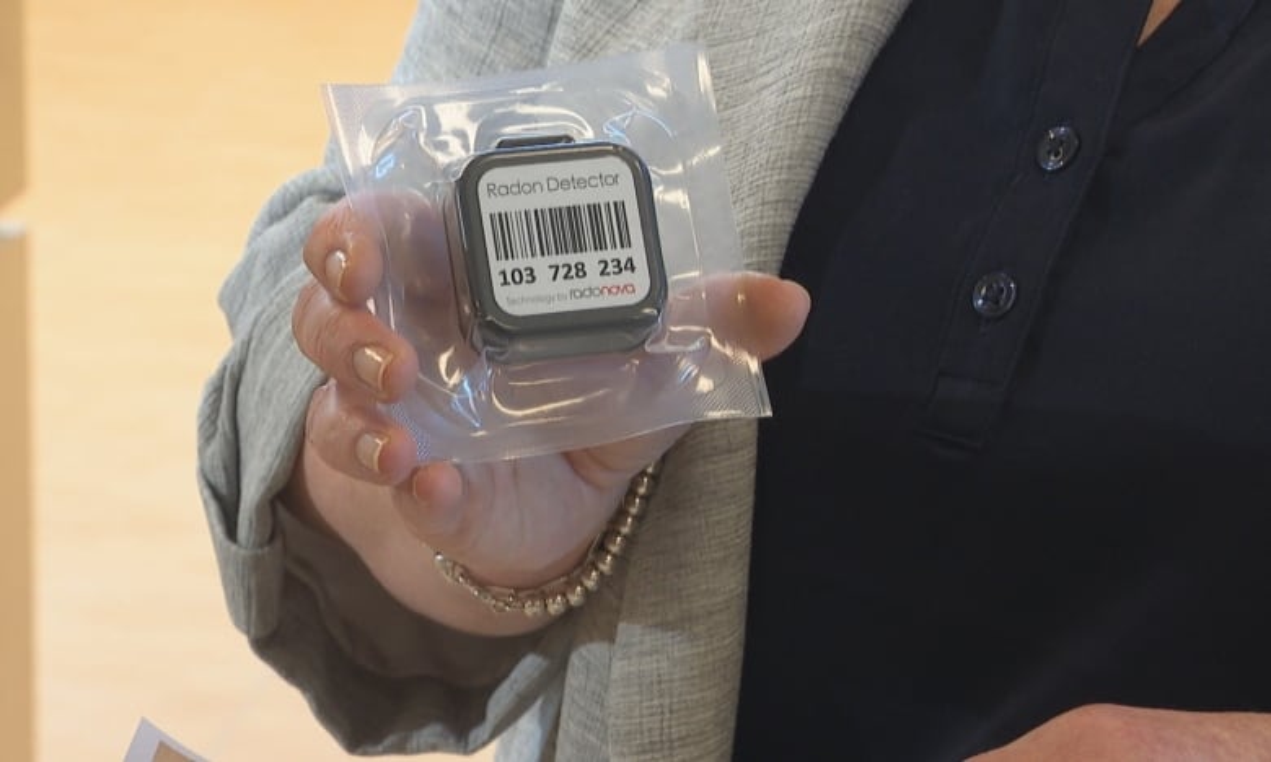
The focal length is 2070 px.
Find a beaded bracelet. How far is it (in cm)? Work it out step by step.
Pixel: (574, 578)
Edge pixels: (486, 604), (655, 490)
Apparent span = sqrt((655 - 486)^2 + (604 - 490)^2) = 204 px
True span: about 5.9 cm
Distance = focal length * true span / apparent span = 2070 * 5.9 / 204 = 59.9 cm
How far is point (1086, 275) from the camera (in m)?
0.554
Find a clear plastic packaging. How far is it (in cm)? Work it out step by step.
Pixel: (551, 251)
Edge pixels: (447, 85), (662, 427)
Apparent span = sqrt((662 - 447)^2 + (427 - 85)^2) = 404 px
True span: about 10.6 cm
Distance = focal length * true span / apparent span = 2070 * 10.6 / 404 = 54.3 cm
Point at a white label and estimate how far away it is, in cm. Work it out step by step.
Pixel: (564, 236)
Edge pixels: (481, 205), (647, 267)
Apparent span = sqrt((647 - 481)^2 + (267 - 205)^2) = 177 px
True span: about 4.5 cm
Distance = focal length * true span / apparent span = 2070 * 4.5 / 177 = 52.6 cm
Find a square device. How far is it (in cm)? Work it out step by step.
Pixel: (558, 249)
Edge pixels: (540, 139), (574, 354)
Apparent span = sqrt((574 - 540)^2 + (354 - 139)^2) = 218 px
True span: about 5.5 cm
Distance = focal length * true span / apparent span = 2070 * 5.5 / 218 = 52.2 cm
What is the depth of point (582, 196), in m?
0.522
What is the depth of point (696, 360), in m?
0.553
